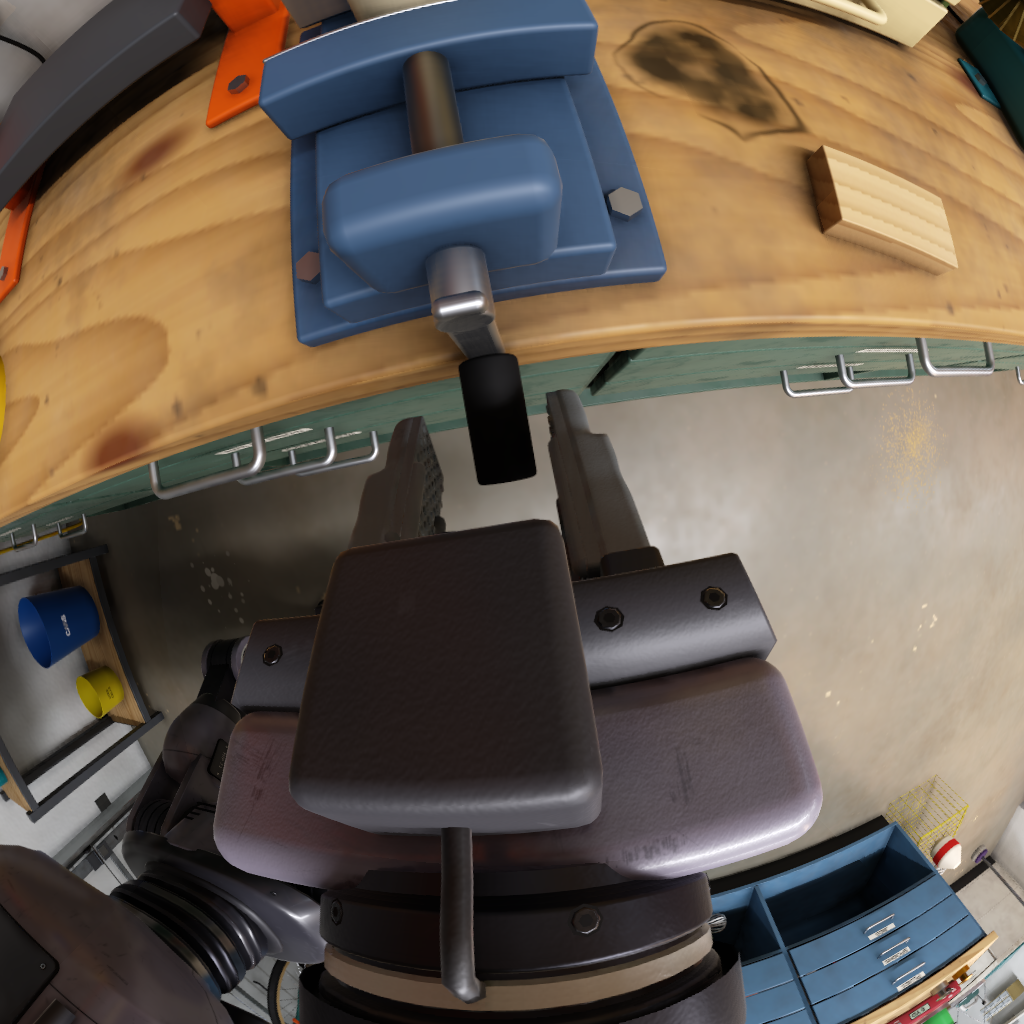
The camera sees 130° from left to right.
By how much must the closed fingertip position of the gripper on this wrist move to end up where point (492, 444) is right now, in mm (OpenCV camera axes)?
(1, 3, -4)

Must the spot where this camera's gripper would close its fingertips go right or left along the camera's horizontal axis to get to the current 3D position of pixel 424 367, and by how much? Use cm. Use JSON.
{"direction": "left", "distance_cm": 2.8}

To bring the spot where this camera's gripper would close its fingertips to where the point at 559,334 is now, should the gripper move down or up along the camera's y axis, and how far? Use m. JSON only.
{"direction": "up", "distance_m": 0.043}

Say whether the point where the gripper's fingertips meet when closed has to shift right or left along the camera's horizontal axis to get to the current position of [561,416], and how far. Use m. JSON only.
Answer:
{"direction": "right", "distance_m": 0.022}

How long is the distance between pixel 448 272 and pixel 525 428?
2.64 inches

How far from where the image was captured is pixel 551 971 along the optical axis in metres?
0.03

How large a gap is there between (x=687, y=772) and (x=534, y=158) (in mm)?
120

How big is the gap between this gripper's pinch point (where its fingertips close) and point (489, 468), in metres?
0.01

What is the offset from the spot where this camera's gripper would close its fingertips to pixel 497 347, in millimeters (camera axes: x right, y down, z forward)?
(2, -28, -14)

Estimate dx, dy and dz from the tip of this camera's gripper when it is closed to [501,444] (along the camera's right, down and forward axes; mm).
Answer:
(4, 3, -4)

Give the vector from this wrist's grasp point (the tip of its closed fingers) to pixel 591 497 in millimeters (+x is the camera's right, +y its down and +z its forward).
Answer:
(26, 23, -53)

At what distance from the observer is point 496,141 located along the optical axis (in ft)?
0.26

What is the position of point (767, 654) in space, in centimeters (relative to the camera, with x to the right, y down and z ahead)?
(4.1, 2.3, 6.2)

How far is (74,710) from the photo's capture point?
1.02 meters

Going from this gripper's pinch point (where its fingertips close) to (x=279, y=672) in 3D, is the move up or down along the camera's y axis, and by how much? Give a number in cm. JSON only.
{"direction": "down", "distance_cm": 5.5}

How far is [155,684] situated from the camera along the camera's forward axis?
1231mm

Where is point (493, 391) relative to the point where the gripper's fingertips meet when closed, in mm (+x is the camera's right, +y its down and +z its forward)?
(1, -15, -7)

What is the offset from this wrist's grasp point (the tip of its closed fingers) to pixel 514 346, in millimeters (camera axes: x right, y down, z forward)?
(8, -39, 14)

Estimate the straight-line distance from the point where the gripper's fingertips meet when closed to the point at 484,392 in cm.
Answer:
1.6
